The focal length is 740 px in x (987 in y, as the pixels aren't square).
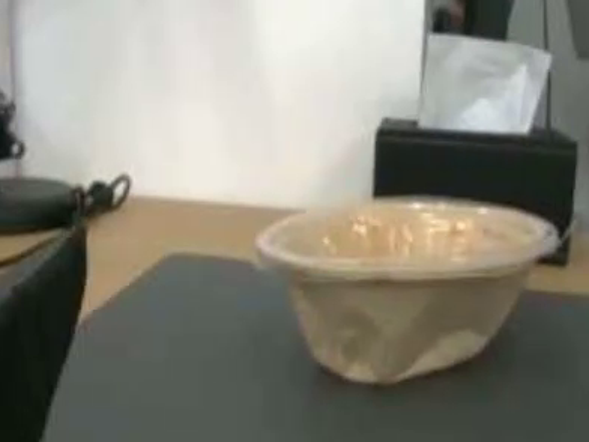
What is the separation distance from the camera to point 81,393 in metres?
0.447

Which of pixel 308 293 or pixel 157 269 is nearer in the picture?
pixel 308 293

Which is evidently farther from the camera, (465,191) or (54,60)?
(54,60)

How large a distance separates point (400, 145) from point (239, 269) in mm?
191

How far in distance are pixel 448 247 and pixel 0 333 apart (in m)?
0.465

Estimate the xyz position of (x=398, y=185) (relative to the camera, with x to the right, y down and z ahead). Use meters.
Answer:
(0.106, -0.026, 0.737)

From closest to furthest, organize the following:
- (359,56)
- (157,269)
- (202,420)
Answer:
1. (202,420)
2. (157,269)
3. (359,56)

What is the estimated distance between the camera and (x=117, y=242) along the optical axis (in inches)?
29.45

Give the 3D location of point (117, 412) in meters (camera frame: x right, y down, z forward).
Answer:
(-0.103, 0.084, 0.425)

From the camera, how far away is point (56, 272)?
0.121m

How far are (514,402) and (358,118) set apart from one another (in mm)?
486

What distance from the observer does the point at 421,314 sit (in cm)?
43.3

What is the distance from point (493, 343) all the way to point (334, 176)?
0.406 meters

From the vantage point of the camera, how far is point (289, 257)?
42.7 centimetres

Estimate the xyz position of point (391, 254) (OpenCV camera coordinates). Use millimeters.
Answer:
(71, 19, 530)

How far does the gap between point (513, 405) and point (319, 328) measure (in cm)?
12.5

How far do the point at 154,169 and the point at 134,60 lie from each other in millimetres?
105

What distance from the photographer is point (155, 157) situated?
953 millimetres

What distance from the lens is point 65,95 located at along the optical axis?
3.175 ft

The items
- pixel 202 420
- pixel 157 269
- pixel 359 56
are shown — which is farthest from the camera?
pixel 359 56

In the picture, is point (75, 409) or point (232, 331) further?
point (232, 331)

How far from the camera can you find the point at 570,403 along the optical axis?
1.466 ft

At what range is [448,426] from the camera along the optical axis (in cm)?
42.0
